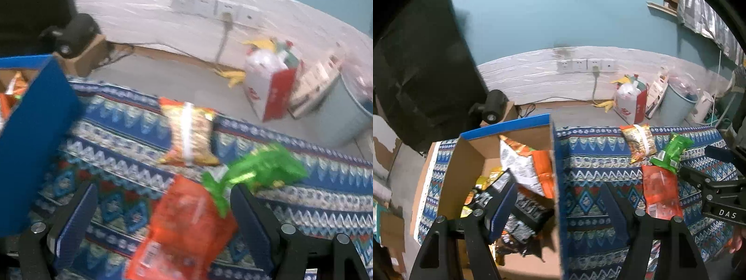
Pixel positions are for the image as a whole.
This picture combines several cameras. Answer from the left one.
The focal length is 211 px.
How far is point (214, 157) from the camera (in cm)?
26.2
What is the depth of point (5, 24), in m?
0.541
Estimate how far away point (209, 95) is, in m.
0.830
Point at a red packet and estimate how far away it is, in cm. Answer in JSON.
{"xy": [183, 238], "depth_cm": 21.3}
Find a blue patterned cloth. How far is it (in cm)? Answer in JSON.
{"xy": [326, 211], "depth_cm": 23.5}
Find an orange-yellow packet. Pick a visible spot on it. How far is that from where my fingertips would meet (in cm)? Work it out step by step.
Where the fingertips would meet: pixel (165, 190), depth ≈ 12.9 cm
Orange-yellow packet: pixel (190, 133), depth ≈ 25.0 cm
Forward = object depth - fingertip depth = 25.0 - 12.9 = 12.1 cm
Right of the fingertips ≈ 3.0 cm
Down from the fingertips ≈ -3.5 cm
Distance = √(forward² + right² + down²) = √(12.1² + 3.0² + (-3.5)²) = 12.9 cm
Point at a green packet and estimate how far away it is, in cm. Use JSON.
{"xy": [265, 170], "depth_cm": 21.7}
